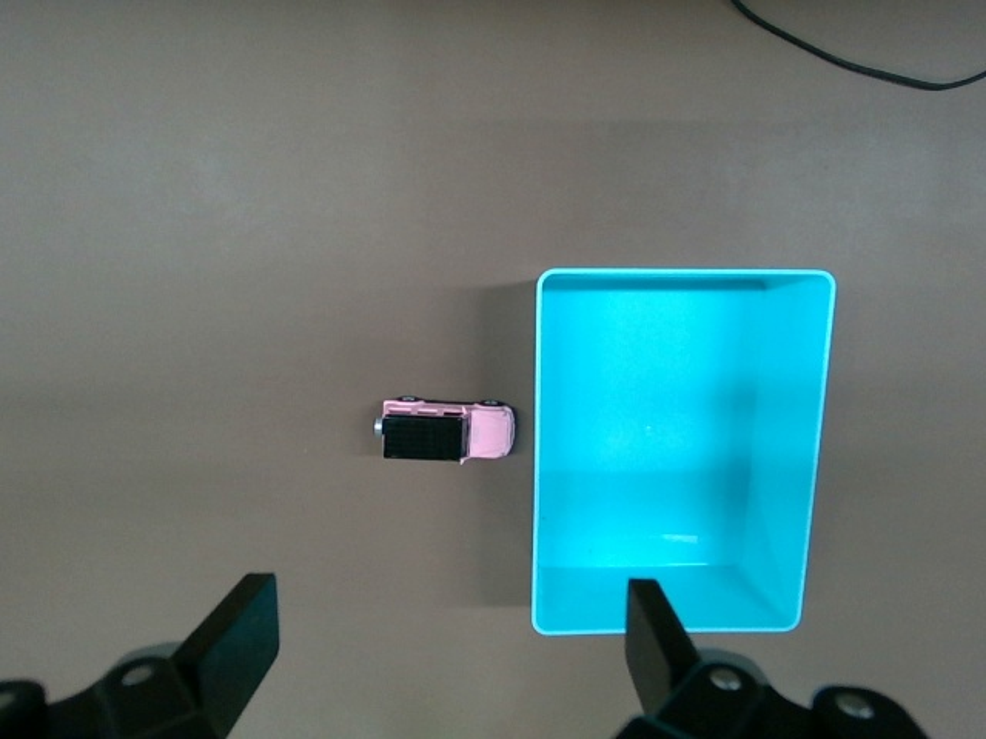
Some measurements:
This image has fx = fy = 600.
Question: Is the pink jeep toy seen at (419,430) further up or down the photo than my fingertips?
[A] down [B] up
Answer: [B] up

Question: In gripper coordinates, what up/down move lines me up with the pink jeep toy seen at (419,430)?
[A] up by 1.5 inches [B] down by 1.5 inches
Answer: [B] down by 1.5 inches

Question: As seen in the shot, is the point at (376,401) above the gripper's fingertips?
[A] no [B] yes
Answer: [B] yes

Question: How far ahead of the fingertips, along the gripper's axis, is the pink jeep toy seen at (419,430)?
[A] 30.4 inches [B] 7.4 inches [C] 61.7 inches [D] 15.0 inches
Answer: [D] 15.0 inches

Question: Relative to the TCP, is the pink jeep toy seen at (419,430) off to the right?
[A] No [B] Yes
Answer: [A] No

